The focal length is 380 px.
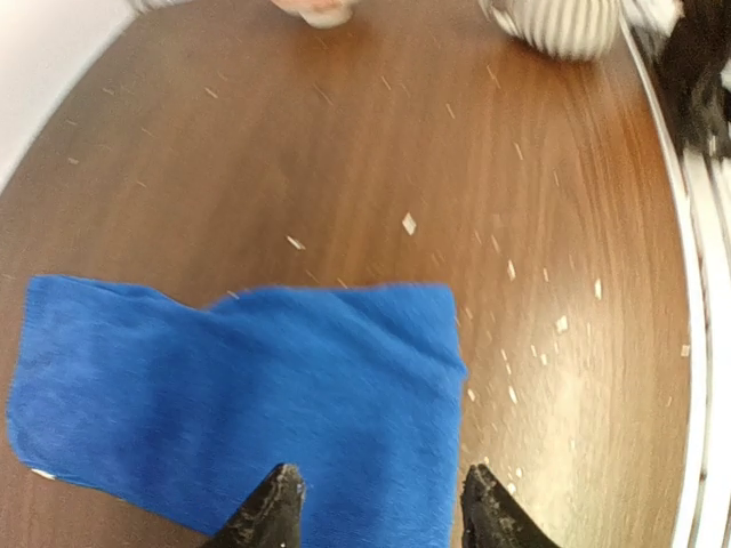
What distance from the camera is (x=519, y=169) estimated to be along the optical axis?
228 millimetres

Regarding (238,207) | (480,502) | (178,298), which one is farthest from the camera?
(238,207)

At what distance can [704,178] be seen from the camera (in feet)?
0.69

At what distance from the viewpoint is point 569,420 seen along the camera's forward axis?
0.17 meters

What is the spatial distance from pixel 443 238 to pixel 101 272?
24.7 cm

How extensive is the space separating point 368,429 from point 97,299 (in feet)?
0.69

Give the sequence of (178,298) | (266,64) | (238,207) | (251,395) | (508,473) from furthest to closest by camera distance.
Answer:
(266,64)
(238,207)
(178,298)
(251,395)
(508,473)

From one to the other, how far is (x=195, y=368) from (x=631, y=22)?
0.52 m

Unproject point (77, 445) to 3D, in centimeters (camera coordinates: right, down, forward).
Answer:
(-19.6, 10.6, 18.6)

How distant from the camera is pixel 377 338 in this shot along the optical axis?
19.1 cm

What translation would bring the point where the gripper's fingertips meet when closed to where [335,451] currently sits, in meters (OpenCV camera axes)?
(-0.020, 0.026, 0.079)

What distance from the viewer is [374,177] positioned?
23.7 centimetres

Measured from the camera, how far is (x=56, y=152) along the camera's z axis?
31.6 cm

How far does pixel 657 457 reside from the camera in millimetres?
154

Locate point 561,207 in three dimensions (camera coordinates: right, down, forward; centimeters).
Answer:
(11.5, -4.8, 21.5)

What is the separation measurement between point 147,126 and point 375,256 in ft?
0.86

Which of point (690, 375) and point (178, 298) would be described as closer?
point (690, 375)

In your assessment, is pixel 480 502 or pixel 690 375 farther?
pixel 690 375

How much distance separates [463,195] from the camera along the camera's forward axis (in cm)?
22.5

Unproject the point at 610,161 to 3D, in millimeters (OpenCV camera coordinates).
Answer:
(164, -86, 224)

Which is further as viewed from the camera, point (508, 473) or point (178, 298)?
point (178, 298)

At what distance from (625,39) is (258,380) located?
442mm

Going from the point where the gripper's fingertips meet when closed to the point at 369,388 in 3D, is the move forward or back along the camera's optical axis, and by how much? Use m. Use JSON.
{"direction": "forward", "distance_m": 0.089}

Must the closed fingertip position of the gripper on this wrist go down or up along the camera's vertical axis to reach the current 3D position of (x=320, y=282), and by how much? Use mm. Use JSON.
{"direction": "up", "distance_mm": 55}

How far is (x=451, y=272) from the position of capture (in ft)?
0.68

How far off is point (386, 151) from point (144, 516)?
27.8 centimetres

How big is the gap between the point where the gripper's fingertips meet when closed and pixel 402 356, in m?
0.10
